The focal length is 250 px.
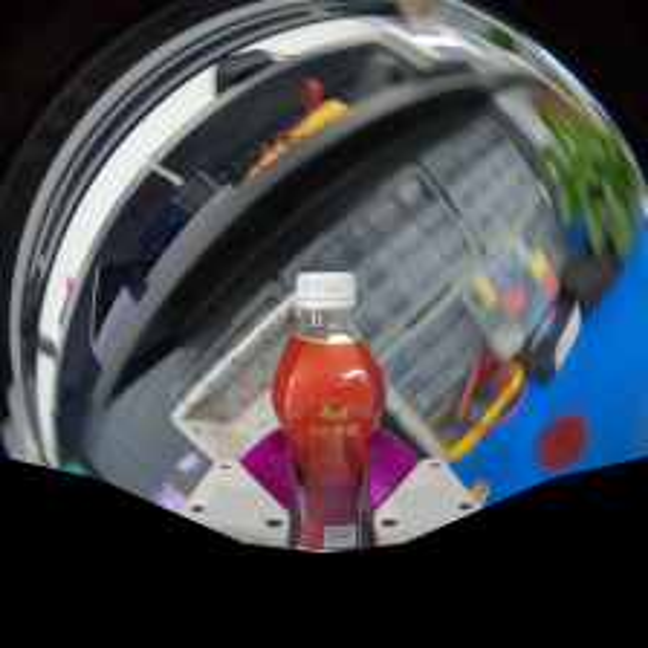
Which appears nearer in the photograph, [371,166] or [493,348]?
[493,348]

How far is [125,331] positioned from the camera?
0.215m

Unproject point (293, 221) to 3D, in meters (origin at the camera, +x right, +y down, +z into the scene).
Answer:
(-0.063, -0.199, 0.468)

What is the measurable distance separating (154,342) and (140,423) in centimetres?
46.4

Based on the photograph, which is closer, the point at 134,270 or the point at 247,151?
the point at 134,270

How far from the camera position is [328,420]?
0.098 meters

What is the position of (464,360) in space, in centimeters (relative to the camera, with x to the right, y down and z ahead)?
(24.0, 6.5, 38.8)

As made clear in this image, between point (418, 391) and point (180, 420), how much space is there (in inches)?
14.61

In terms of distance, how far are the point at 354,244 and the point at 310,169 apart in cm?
13.6

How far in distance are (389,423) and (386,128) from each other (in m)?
0.402

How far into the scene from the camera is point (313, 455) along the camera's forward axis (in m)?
0.103

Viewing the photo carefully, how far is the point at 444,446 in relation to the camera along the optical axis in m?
0.317

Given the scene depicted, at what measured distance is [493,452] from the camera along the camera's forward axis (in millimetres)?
269

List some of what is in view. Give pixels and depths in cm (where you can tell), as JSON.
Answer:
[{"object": "grey tabletop", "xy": [151, 412], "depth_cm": 57.5}, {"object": "wire rack", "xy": [435, 247]}, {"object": "white cap", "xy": [325, 293], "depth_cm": 10.4}, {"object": "dark curved ledge", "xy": [261, 175], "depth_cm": 19.0}]

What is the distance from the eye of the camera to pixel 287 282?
1.131 feet

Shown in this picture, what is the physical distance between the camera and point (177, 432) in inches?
23.26

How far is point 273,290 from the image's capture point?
1.133ft

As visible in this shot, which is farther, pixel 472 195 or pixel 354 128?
pixel 472 195
